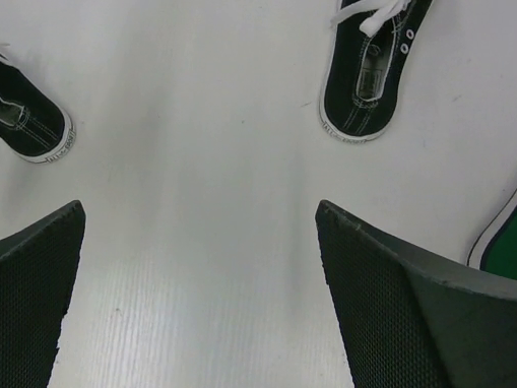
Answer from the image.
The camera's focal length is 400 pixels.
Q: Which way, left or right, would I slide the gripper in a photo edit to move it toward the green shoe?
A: Right
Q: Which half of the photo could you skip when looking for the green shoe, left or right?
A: Left
